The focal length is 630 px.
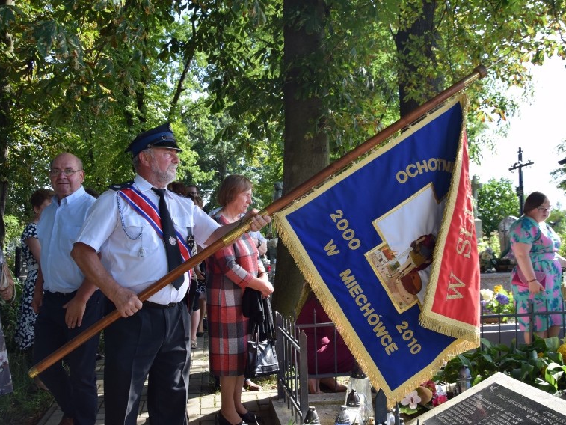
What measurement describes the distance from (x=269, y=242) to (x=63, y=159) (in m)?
11.6

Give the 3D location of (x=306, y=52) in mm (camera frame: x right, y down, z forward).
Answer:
(280, -1941, 7610)

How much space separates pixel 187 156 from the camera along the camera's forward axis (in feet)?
63.4

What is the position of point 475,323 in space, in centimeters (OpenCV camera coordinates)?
(110, 63, 361)

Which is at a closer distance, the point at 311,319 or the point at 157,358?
the point at 157,358

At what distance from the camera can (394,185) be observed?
12.2 feet

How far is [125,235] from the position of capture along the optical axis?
3.54 metres

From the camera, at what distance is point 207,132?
80.8 ft

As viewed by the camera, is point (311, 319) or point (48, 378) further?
point (311, 319)

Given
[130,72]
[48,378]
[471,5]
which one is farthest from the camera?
[471,5]

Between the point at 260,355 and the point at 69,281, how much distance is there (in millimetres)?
1660

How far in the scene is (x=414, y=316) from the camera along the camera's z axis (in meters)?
3.66

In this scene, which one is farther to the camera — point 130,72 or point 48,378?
point 130,72

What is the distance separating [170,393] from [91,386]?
1.10 metres

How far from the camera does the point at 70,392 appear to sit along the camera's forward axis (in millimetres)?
4797

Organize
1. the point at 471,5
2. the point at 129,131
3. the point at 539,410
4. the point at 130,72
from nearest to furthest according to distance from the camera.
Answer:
the point at 539,410 < the point at 130,72 < the point at 471,5 < the point at 129,131

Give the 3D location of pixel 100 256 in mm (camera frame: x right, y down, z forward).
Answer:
(-1081, 259, 3698)

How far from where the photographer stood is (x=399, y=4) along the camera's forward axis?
7.58m

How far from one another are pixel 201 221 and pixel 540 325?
4788 mm

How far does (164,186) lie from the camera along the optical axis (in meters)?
3.76

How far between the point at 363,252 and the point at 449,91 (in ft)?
3.48

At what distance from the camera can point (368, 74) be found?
8912 millimetres

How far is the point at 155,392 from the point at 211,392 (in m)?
2.92
